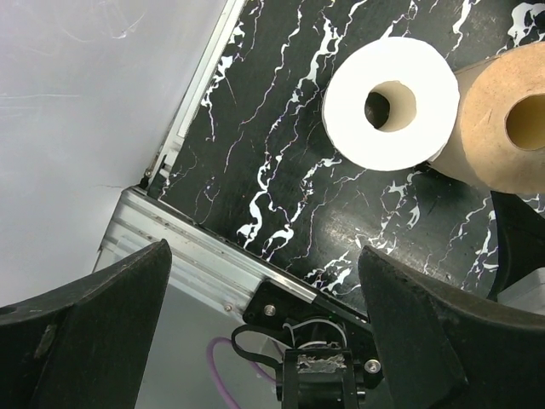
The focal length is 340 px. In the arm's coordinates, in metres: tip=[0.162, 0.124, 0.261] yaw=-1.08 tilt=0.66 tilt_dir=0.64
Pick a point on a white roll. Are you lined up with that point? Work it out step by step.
White roll: pixel (426, 77)
Where the gripper would land if lowered vertically: (290, 176)
Offset right in the image: about 0.109 m
Offset up in the image: about 0.094 m
Image right, in the arm's axes = (cos(yaw), sin(yaw)) = (cos(-1.08), sin(-1.08)) = (0.471, -0.882)
Image up, in the arm's axes = (-sin(yaw), cos(yaw)) = (0.882, 0.471)
Move = offset right * image right + offset up * image up = 0.109 * (0.471, -0.882) + 0.094 * (0.882, 0.471) = (0.134, -0.052) m
Target = tip + move = (0.162, 0.124) + (0.134, -0.052) = (0.296, 0.072) m
Length of the move = sqrt(0.134^2 + (-0.052)^2) = 0.144 m
Lined up (within 0.02 m)? 0.144 >= 0.02, so no
